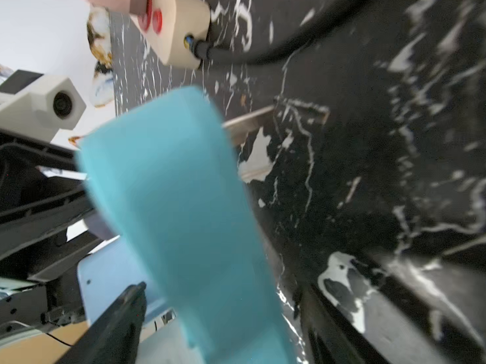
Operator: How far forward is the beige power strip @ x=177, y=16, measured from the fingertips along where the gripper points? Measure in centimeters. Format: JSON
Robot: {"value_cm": 12.0}
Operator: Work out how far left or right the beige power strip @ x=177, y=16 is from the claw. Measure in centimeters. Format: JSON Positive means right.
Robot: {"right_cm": -3.3}
